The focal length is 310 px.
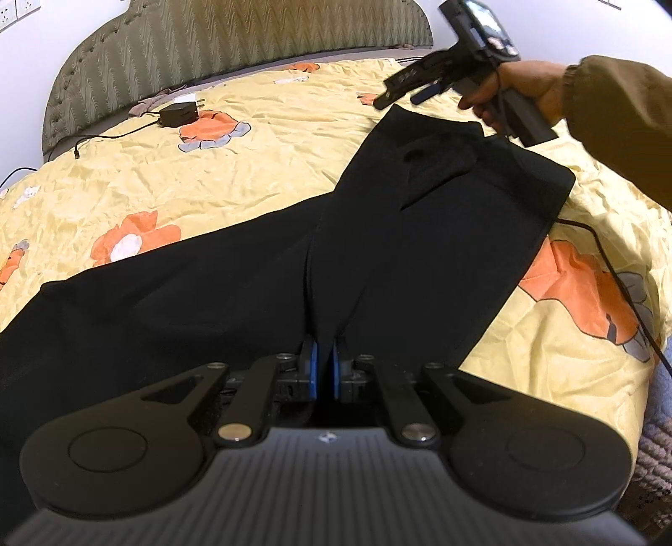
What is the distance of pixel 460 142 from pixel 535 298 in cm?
20.2

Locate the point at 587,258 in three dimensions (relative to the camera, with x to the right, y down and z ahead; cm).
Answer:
(22.1, -0.6, 19.8)

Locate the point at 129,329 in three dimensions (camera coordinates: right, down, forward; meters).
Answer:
(-0.119, 0.038, 0.159)

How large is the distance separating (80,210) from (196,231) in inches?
7.48

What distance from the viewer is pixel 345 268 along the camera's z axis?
188 mm

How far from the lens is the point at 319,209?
243mm

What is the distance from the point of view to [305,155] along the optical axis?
319mm

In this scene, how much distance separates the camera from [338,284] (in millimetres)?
179

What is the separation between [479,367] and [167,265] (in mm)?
207

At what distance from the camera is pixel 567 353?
142 mm

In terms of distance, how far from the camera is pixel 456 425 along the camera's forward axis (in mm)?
63

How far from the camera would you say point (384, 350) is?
0.499ft

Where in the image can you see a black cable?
(621,286)

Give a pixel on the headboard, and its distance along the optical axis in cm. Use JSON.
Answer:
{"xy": [235, 38], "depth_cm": 88.3}

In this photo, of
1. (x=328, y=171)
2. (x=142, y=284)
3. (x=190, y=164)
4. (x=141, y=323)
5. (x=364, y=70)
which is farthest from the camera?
(x=364, y=70)

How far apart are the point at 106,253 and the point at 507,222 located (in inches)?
13.36

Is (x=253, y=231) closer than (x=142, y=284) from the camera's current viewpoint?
No

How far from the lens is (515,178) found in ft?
0.88

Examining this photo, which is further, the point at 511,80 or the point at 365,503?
the point at 511,80
